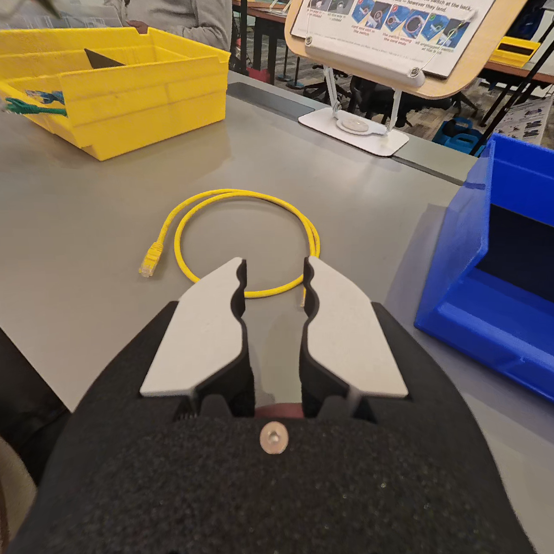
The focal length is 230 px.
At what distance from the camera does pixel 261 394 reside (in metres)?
0.175

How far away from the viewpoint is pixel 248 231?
0.285 meters

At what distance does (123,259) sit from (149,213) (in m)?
0.076

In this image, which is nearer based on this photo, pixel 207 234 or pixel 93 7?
pixel 207 234

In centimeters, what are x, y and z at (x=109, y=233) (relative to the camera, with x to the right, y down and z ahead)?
(-18.5, -4.8, 25.6)

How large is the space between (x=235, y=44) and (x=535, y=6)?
3196mm

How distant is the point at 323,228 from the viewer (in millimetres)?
306

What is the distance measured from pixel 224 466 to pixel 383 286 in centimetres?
24.8

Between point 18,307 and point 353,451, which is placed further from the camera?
point 18,307

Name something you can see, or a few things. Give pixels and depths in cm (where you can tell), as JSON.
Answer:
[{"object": "instruction sheet", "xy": [389, 27], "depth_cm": 35.8}, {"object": "blue bin", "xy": [479, 299], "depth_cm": 25.6}, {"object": "yellow cord", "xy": [237, 192]}, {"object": "grey tabletop", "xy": [90, 209], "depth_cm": 27.5}, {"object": "white stand", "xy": [353, 132], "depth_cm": 50.9}]

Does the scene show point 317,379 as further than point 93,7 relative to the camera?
No

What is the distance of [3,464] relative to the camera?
170 mm

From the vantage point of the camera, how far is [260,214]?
0.308 meters

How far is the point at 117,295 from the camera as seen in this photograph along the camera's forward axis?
21.1 centimetres

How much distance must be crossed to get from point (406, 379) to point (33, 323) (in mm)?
263

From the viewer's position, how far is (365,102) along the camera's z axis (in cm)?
136.6

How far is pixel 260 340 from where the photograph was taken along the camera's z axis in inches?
7.92

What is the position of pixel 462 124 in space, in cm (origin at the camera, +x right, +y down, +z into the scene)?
(154.1, -126.8, 192.9)
